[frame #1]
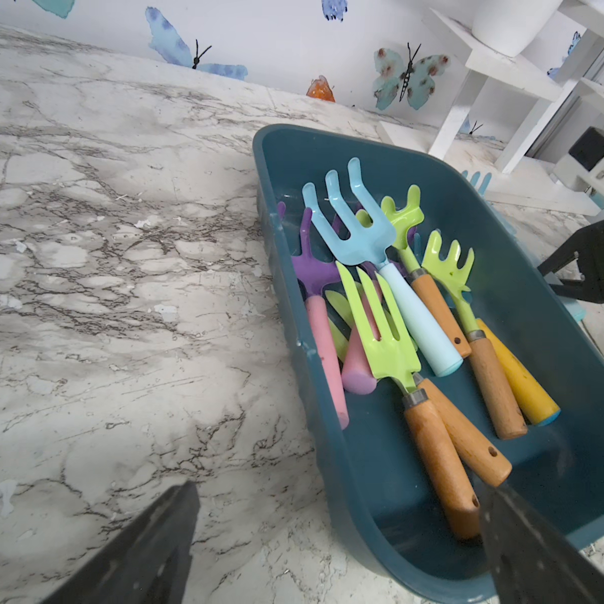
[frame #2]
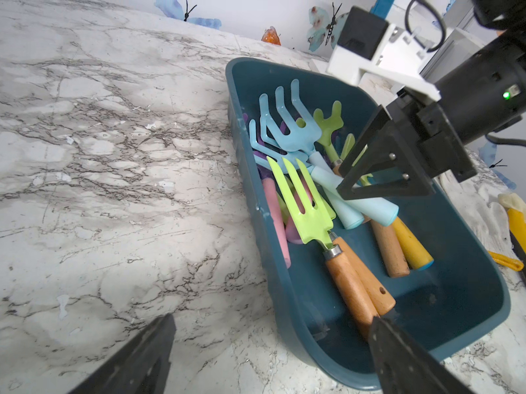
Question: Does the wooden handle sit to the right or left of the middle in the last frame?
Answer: right

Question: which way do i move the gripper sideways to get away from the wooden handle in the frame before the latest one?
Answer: left

